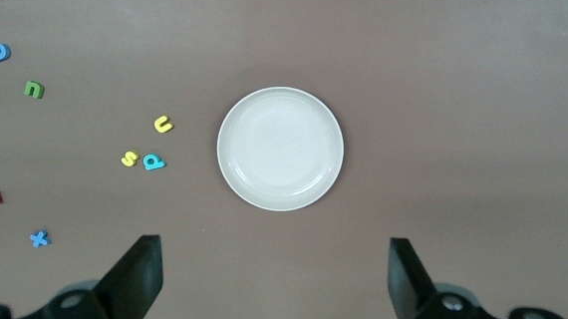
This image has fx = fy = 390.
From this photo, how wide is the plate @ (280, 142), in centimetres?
19.8 centimetres
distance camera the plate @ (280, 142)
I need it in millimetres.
620 millimetres
